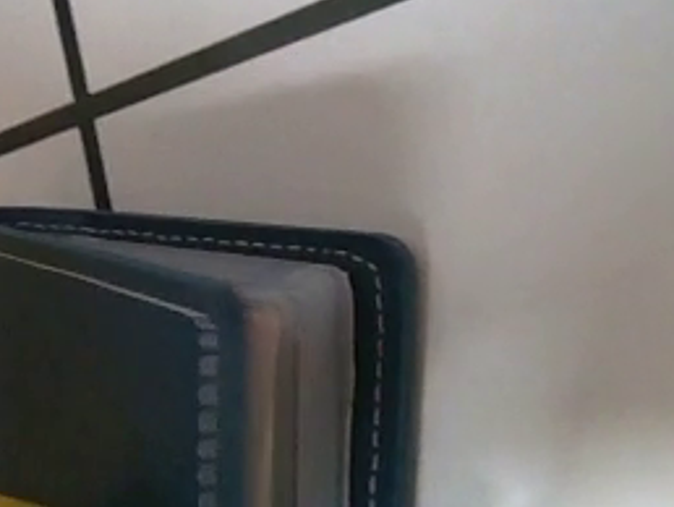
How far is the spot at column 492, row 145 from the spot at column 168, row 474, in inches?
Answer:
2 in
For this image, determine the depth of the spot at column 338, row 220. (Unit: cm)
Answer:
14 cm
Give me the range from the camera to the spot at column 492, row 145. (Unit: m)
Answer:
0.12 m
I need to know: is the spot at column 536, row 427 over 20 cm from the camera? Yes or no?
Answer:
no
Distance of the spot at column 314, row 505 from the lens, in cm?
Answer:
11 cm
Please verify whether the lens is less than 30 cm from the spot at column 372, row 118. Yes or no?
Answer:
yes
